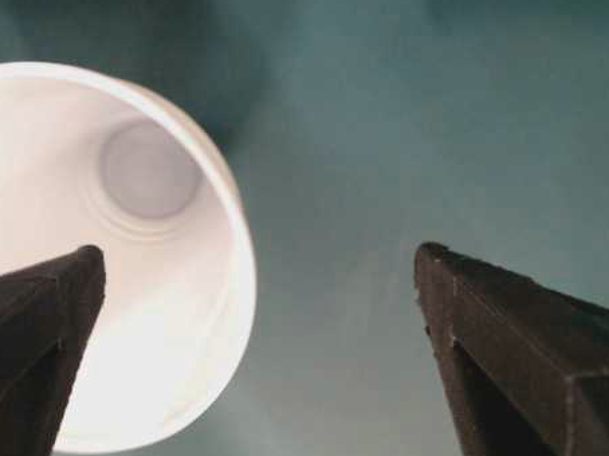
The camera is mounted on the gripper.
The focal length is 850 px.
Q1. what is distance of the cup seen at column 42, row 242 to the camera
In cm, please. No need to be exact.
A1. About 22cm.

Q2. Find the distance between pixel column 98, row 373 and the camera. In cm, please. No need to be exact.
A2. The camera is 20cm from pixel column 98, row 373.

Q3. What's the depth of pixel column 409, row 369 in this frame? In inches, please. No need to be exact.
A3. 10in or so.

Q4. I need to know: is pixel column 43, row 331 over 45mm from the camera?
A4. yes

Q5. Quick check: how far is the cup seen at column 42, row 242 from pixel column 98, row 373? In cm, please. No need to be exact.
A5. Around 4cm, point to point.

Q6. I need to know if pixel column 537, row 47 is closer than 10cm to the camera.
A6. no

